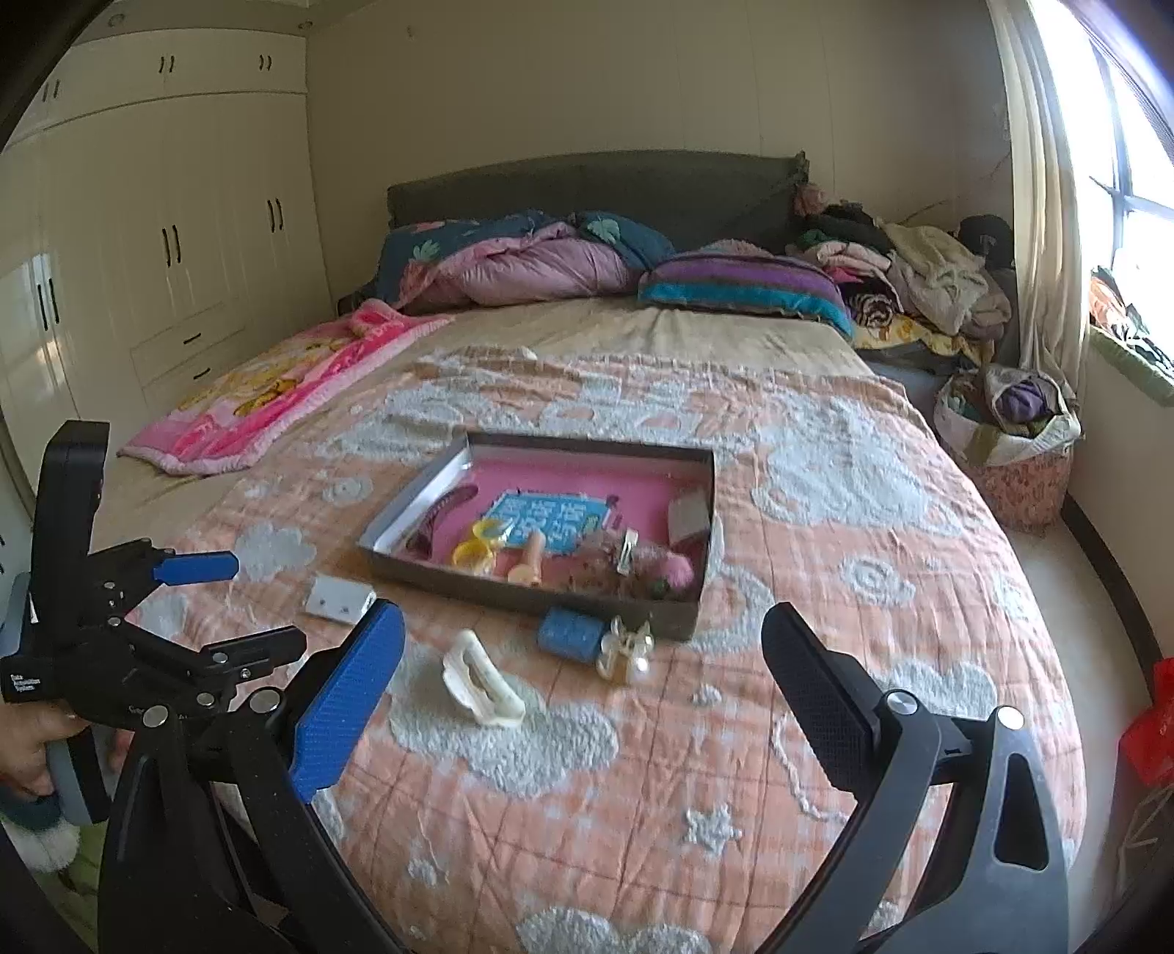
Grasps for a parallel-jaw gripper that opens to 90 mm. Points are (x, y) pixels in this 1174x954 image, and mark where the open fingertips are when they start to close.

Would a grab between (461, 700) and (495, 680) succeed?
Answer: No

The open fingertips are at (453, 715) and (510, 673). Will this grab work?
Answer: Yes

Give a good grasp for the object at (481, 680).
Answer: [[443, 710], [512, 670]]

